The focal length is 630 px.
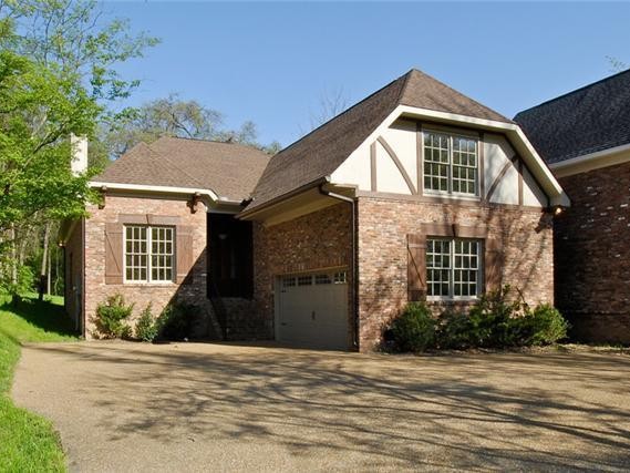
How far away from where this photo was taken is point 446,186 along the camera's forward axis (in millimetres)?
16011

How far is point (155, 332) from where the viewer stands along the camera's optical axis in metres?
17.8

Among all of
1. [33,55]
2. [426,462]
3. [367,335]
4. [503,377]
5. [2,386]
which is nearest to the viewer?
[426,462]

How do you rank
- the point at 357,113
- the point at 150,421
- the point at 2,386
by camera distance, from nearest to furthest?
the point at 150,421
the point at 2,386
the point at 357,113

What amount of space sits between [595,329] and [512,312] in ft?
9.07

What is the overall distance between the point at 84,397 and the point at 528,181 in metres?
12.6

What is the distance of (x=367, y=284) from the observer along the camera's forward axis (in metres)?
14.5

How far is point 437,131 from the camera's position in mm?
15790

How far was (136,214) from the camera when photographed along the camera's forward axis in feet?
60.3

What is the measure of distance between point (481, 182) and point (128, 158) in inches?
415

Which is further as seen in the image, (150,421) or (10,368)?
(10,368)

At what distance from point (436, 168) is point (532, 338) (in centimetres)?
488

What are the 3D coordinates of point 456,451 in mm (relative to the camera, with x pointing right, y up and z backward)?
(1334, -2022, -5983)

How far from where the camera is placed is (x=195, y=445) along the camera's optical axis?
625cm

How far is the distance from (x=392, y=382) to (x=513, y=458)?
434 centimetres

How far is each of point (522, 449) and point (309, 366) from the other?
21.2ft

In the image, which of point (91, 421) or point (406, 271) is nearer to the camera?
point (91, 421)

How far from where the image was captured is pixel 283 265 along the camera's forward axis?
59.4ft

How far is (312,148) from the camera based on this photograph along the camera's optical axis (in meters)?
19.0

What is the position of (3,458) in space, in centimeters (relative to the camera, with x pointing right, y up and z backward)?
(-273, -194, -555)

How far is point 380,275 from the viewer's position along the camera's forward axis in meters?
14.7

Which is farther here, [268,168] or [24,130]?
[268,168]

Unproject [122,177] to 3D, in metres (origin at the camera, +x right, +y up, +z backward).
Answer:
(-5.57, 1.70, -18.30)
